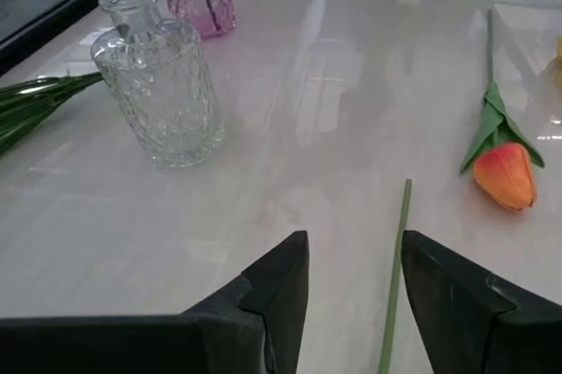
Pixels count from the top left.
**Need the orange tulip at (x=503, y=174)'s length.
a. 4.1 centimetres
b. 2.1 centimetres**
a

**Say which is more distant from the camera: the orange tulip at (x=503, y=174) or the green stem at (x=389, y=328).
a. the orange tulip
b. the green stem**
a

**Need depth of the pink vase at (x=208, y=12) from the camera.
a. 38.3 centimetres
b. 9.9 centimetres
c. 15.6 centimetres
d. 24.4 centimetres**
a

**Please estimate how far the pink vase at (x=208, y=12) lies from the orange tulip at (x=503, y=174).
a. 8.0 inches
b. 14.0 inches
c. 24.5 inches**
b

